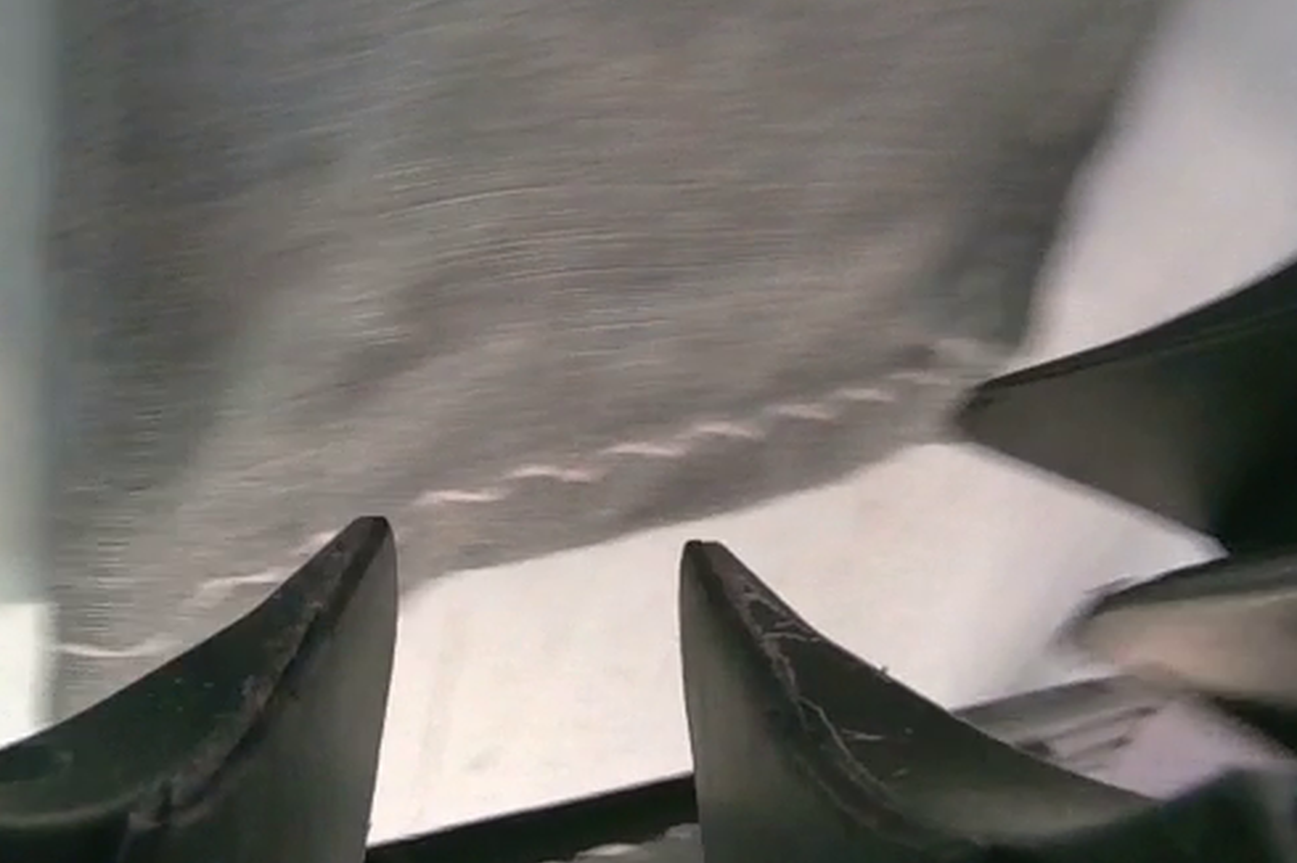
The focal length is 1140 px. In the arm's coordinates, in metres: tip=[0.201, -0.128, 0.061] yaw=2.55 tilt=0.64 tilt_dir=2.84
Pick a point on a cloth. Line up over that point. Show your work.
Cloth: at (594, 83)
Going straight down, the gripper lands at: (362, 381)
Offset right in the picture ≈ 0.048 m
Offset up in the picture ≈ 0.035 m
Picture right, in the arm's axes = (cos(yaw), sin(yaw)) = (cos(2.55), sin(2.55)) = (-0.830, 0.558)
Picture up, in the arm's axes = (-sin(yaw), cos(yaw)) = (-0.558, -0.830)
Move = offset right × picture right + offset up × picture up = 0.048 × (-0.830, 0.558) + 0.035 × (-0.558, -0.830) = (-0.059, -0.002) m
Goal = tip + move = (0.201, -0.128) + (-0.059, -0.002) = (0.142, -0.130) m
Distance to move = √((-0.059)² + (-0.002)²) = 0.059 m
Lined up already (within 0.02 m)? 0.059 ≥ 0.02, so no
